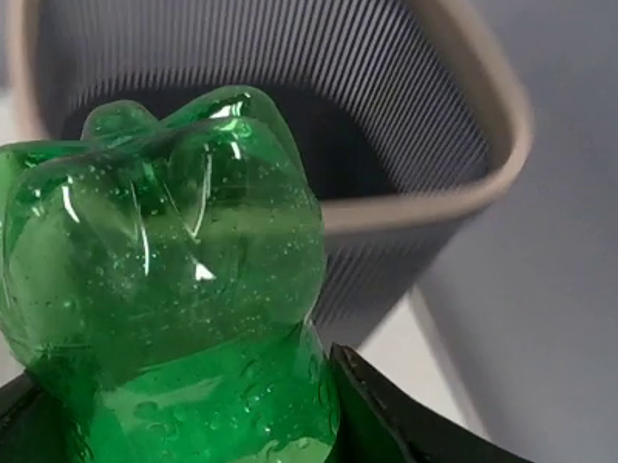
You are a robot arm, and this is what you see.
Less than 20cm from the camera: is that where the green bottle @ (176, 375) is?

Yes.

